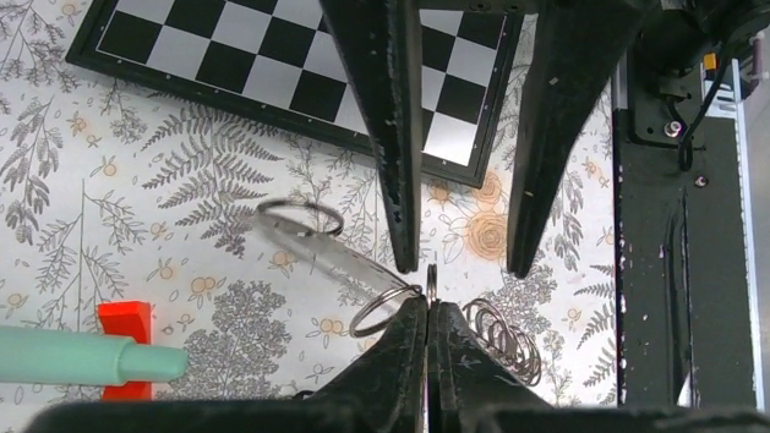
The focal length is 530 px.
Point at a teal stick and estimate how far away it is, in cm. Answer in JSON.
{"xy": [31, 355], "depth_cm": 32.0}
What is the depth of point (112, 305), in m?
0.344
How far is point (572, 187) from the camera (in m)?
0.449
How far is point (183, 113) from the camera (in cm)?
40.2
